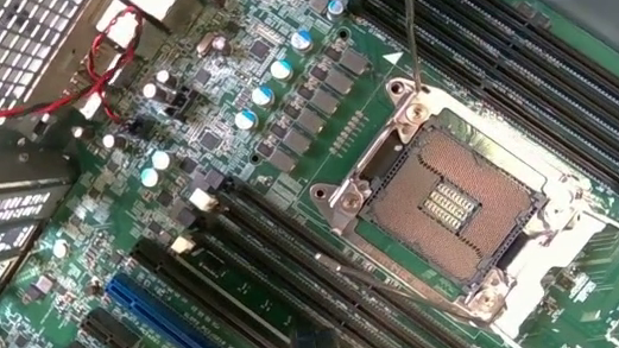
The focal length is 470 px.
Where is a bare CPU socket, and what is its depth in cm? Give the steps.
Position in the image: (454, 207)
Opposite edges: (392, 164), (509, 246)
Apparent size = sqrt((509 - 392)^2 + (246 - 164)^2) = 143 px
Real size: about 5.9 cm
Distance = focal length * real size / apparent size = 470 * 5.9 / 143 = 19.4 cm
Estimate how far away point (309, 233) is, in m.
0.203
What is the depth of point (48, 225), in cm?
22.3
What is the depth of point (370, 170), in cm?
20.4
